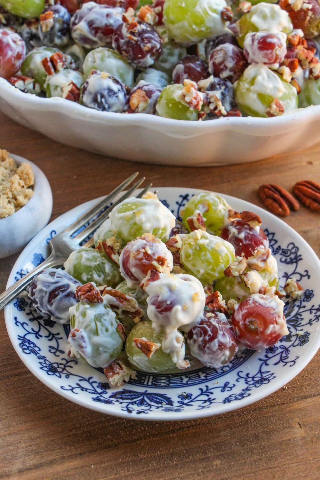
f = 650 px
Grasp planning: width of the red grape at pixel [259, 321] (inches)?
0.9 in
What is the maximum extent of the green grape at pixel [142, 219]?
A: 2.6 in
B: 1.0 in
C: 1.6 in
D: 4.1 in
B
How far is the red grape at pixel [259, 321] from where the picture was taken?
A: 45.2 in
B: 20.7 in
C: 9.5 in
C
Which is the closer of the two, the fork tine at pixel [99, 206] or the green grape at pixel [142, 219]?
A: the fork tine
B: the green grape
B
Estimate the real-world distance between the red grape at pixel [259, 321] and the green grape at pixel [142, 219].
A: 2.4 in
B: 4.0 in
A
